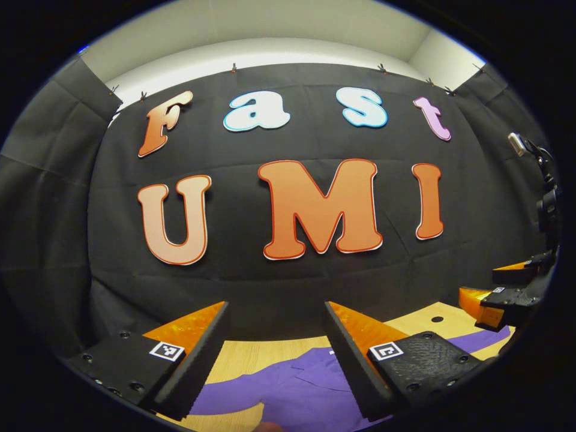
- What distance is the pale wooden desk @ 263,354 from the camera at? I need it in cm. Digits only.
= 50.4
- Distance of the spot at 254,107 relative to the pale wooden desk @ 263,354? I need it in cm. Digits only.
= 102.6
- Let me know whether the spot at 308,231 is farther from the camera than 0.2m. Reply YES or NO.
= YES
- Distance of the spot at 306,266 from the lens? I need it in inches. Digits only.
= 22.9
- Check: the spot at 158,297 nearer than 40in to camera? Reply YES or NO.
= YES
